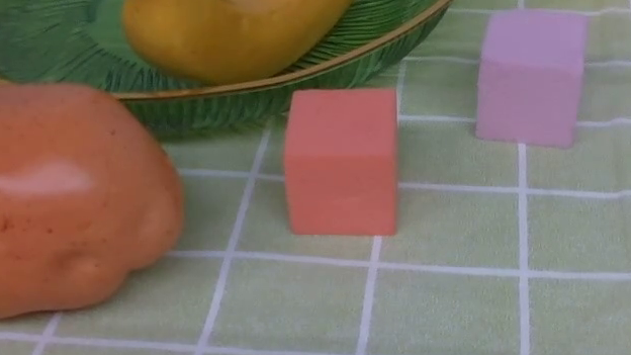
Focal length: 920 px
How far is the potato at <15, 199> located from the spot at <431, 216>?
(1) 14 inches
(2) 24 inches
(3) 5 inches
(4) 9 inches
3
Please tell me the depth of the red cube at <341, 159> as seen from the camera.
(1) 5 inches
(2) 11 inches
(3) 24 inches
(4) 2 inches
2
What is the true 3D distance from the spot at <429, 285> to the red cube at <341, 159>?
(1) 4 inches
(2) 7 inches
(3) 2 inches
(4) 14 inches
3
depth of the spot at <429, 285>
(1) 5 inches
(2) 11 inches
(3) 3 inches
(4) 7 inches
2
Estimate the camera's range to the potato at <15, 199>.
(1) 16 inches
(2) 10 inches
2
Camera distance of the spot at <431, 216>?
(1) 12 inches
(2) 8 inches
1
